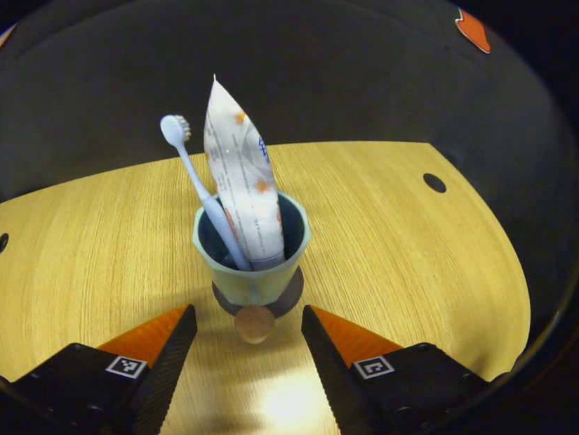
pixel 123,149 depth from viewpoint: 283 mm.
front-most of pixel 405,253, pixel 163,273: Pixel 163,273.
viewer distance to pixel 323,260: 303 mm.
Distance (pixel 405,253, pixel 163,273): 366 mm.
